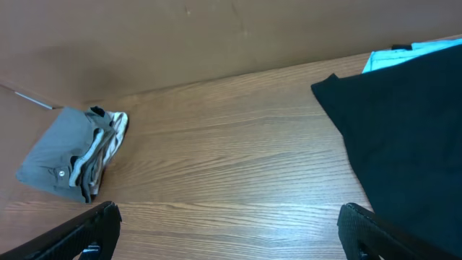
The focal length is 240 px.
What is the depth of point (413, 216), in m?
0.423
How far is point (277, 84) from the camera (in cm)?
66.0
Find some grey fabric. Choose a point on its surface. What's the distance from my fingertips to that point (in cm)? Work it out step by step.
Where the fingertips would meet: at (228, 215), depth ≈ 9.5 cm
Grey fabric: at (63, 144), depth ≈ 72.5 cm
Ahead = object depth - fingertip depth = 72.5 - 9.5 = 63.0 cm
Right of the fingertips ≈ -51.7 cm
Down from the fingertips ≈ 1.5 cm
Straight-line distance = √(ahead² + right² + down²) = √(63.0² + (-51.7)² + 1.5²) = 81.5 cm
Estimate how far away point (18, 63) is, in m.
0.707
